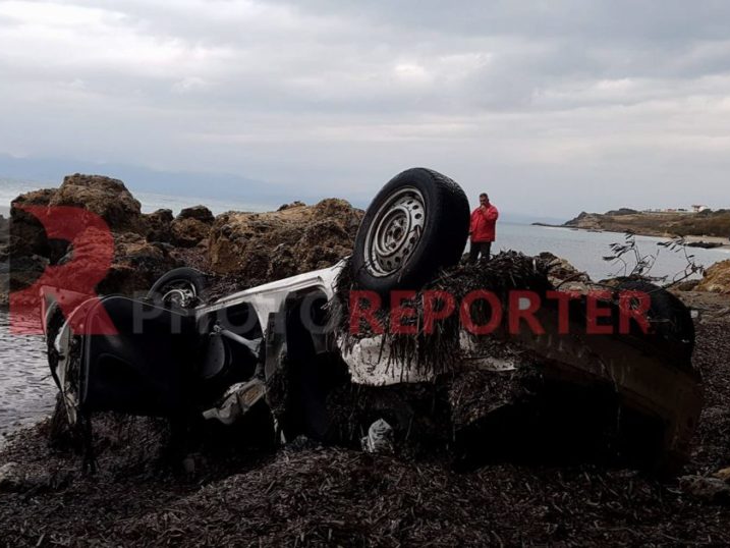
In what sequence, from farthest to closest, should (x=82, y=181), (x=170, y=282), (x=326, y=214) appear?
1. (x=82, y=181)
2. (x=326, y=214)
3. (x=170, y=282)

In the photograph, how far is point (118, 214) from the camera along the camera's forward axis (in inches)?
815

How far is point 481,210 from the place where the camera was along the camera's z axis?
1319 cm

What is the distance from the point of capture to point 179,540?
361cm

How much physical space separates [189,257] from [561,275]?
15847mm

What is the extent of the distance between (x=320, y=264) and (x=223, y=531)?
22.8 feet

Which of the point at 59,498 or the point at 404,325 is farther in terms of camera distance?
the point at 59,498

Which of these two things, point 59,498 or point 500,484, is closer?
point 500,484

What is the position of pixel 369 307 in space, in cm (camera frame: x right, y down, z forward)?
(2, 19, 451)

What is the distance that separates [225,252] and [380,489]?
38.5 ft

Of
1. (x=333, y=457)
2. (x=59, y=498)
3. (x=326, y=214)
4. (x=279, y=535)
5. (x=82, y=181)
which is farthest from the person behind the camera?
(x=82, y=181)

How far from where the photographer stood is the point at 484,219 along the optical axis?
13.1m

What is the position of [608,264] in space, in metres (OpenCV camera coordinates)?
(1.61, -0.06, 5.40)

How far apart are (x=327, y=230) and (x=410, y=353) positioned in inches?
286

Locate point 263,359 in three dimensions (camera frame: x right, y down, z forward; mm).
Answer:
(-672, 560, 5243)

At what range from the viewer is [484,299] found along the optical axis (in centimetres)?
388

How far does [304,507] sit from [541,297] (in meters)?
1.51

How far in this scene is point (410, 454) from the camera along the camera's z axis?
14.2ft

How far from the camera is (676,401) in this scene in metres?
4.14

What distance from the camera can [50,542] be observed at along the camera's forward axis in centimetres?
387

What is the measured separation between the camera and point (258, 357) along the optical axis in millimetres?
5342

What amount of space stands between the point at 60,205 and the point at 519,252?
62.6 feet

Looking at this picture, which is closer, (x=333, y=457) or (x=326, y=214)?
(x=333, y=457)
